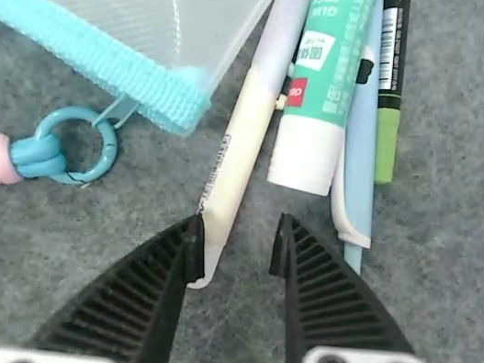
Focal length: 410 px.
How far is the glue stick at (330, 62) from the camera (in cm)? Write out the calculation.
Physical size ≈ 1.9 cm
Endpoints: (297, 55), (357, 69)
Size in pixels = √((357 - 297)² + (69 - 55)²) = 62 px
Distance from the camera = focal length · physical size / size in pixels = 410 · 1.9 / 62 = 12.6 cm
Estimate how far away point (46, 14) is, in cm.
9.9
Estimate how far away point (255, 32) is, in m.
0.142
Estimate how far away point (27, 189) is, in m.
0.126
